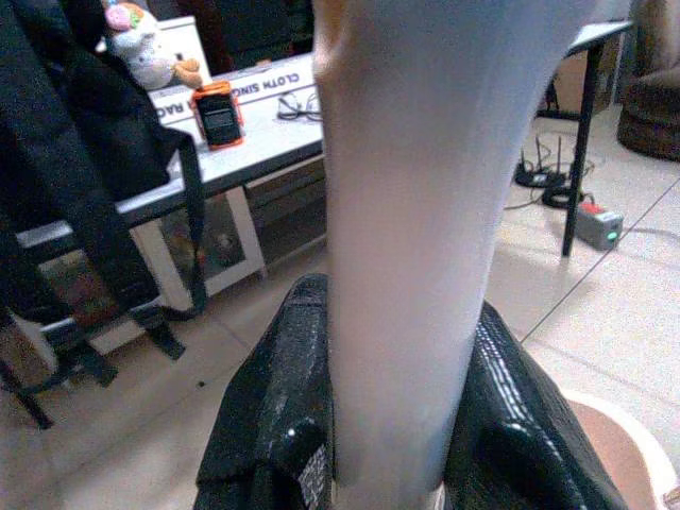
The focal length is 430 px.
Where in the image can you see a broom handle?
(409, 214)

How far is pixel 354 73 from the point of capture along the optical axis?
0.176ft

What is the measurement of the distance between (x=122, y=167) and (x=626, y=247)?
1.313 meters

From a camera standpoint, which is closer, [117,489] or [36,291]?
[36,291]

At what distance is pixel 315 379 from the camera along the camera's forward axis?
6.0 centimetres

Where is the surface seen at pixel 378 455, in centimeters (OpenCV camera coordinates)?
(0.6, 3.0, 6.5)

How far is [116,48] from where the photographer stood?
0.467 metres

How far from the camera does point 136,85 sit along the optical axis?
497 mm

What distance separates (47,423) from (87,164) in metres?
0.992

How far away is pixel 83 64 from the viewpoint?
419 mm

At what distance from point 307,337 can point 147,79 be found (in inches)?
20.93

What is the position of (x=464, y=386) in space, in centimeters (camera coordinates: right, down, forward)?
(1.8, 1.9, 6.2)

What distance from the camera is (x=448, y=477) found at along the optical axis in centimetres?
6.3

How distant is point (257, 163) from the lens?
0.557 meters

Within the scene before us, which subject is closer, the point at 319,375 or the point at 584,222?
the point at 319,375

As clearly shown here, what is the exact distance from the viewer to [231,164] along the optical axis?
56.2cm

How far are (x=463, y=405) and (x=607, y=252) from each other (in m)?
1.389

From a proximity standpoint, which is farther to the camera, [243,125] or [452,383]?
[243,125]
